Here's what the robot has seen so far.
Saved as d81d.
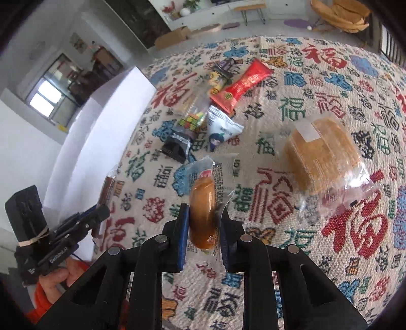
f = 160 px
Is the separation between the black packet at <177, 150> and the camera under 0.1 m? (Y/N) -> N
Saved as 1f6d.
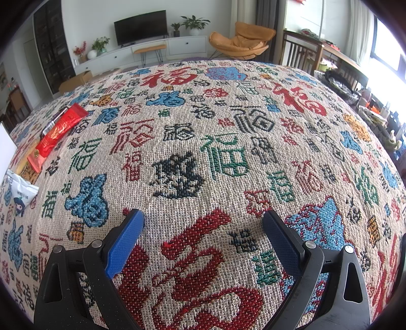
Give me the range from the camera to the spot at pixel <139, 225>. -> 0.099 m
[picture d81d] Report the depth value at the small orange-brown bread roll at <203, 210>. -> 0.108 m
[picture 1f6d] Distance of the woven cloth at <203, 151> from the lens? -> 0.147 m
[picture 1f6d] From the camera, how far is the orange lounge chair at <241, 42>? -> 1.321 m
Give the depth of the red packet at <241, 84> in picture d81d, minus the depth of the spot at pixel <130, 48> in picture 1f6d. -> -1.472 m
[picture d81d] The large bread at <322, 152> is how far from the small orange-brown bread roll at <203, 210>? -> 0.123 m
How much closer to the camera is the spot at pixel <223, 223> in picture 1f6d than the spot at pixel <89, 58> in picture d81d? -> 2.104 m
